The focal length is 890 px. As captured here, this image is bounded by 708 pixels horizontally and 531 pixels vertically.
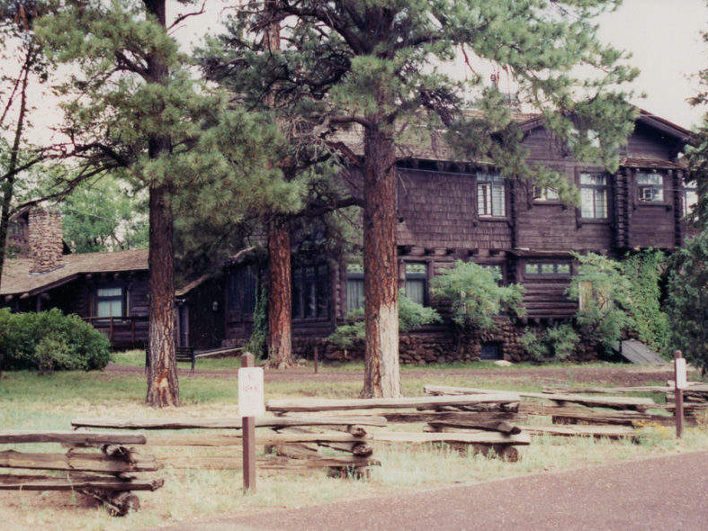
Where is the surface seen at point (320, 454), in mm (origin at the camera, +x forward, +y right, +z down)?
(9440, -354, 2007)

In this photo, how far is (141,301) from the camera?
37.4 metres

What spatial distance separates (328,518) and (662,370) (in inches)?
802

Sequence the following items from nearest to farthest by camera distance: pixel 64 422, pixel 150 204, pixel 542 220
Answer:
1. pixel 64 422
2. pixel 150 204
3. pixel 542 220

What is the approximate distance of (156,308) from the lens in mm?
16372

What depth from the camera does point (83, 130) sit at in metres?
15.9

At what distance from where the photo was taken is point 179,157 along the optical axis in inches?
580

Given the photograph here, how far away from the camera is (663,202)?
3248 centimetres

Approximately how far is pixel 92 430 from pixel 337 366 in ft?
51.2

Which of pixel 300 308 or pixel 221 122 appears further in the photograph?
pixel 300 308

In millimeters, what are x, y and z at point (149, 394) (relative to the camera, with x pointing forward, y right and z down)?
(16451, -3784, 2392)

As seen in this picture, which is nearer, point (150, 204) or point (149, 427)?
point (149, 427)

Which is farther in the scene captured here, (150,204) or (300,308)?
(300,308)

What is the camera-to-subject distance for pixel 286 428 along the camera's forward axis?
31.6 feet

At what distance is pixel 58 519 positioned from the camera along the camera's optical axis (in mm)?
7582

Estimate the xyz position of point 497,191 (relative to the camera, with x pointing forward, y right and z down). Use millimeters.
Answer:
(31415, 5077, -2634)

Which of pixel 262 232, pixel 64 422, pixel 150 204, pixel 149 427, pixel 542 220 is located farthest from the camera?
pixel 542 220

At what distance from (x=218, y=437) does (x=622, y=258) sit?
2583 cm

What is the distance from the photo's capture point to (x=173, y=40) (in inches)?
602

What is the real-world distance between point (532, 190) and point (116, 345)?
17.5m

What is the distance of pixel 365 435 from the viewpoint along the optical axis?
9.25 meters

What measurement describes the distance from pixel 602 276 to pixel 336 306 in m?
9.05

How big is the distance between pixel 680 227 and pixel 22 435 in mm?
29223
